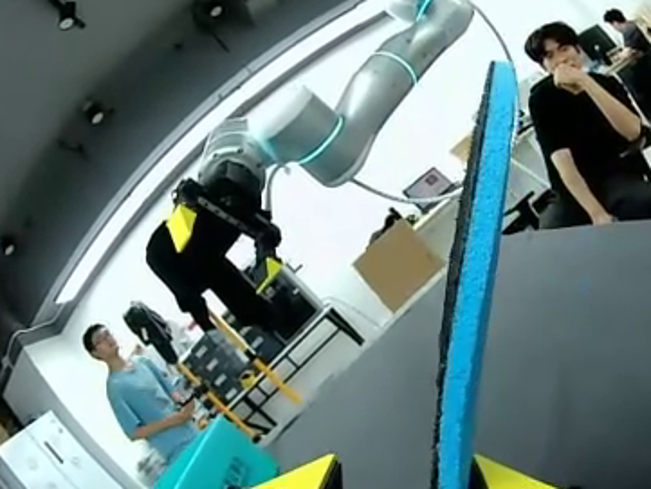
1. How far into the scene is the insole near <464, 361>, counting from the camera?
Approximately 2.9 inches.
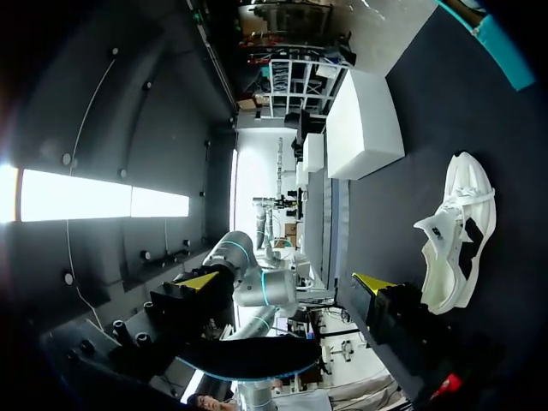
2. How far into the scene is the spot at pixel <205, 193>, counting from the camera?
Approximately 183.5 inches.
